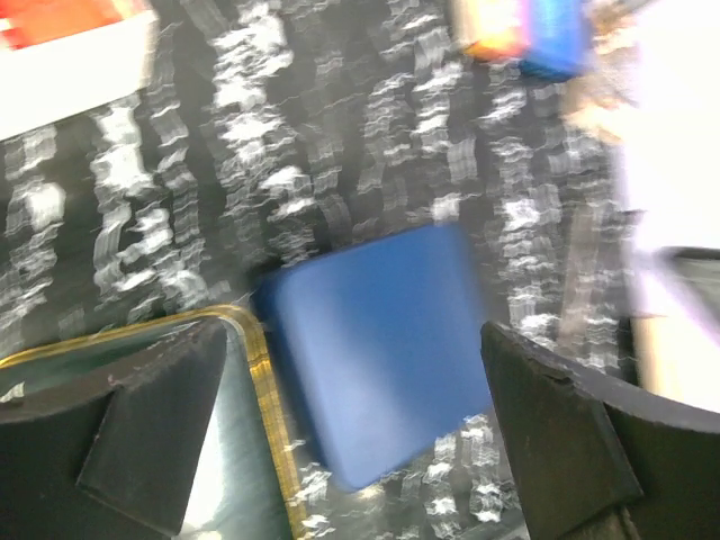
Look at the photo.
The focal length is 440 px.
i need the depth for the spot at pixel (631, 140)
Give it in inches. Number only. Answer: 26.9
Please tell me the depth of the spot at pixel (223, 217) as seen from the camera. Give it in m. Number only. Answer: 0.362
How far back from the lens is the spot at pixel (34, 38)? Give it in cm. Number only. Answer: 23.9
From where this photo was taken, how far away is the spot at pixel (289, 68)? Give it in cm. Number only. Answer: 40.4
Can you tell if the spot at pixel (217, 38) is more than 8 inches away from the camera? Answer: yes
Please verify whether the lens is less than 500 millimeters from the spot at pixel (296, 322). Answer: yes
